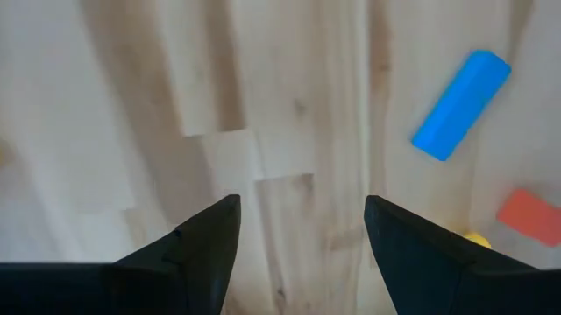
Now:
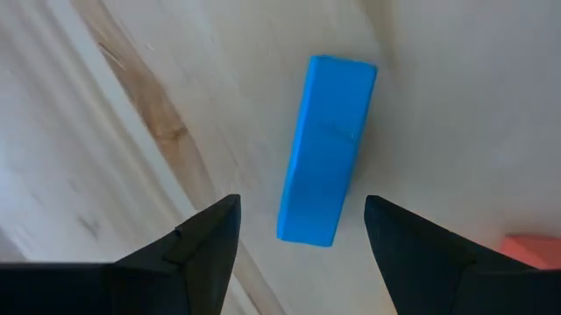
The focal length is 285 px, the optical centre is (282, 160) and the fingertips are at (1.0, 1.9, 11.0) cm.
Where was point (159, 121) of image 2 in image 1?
[377, 55]
